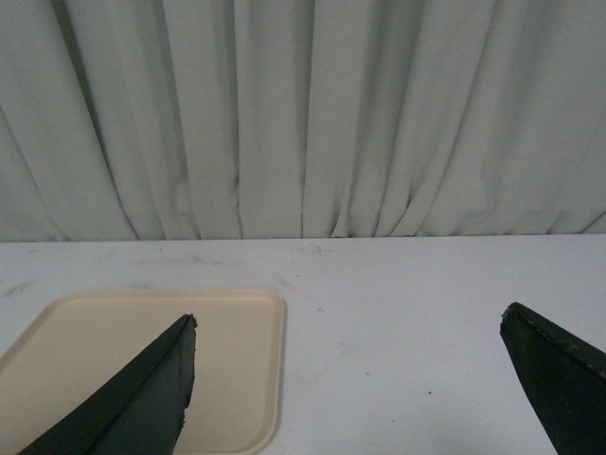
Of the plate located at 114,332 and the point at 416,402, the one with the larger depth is the plate located at 114,332.
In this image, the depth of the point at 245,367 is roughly 40.2 centimeters.
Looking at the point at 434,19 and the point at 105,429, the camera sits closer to the point at 105,429.
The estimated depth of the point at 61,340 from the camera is 43.5 centimeters.
